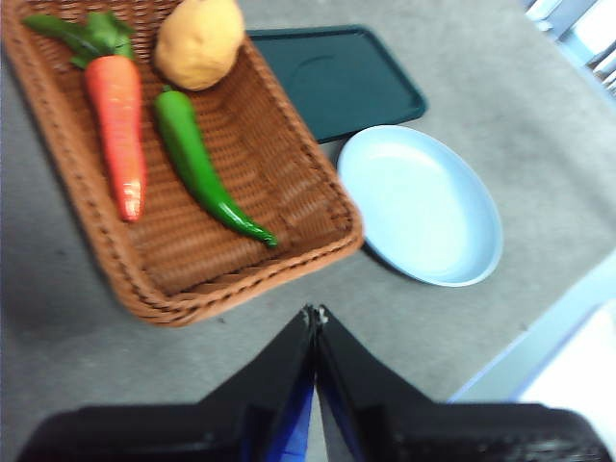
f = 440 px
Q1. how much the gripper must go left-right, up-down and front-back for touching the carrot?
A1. Left: 15 centimetres, up: 3 centimetres, forward: 22 centimetres.

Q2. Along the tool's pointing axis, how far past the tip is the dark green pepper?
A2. Roughly 23 centimetres.

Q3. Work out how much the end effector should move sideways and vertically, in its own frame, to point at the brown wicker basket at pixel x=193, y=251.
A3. Left: 9 centimetres, down: 6 centimetres.

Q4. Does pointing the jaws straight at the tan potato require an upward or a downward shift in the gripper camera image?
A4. Up.

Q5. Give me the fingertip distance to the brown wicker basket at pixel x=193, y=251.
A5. Roughly 23 centimetres.

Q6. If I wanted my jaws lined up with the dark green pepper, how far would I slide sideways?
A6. Left: 9 centimetres.

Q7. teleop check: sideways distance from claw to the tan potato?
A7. Left: 10 centimetres.

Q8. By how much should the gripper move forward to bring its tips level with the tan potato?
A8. Roughly 29 centimetres.

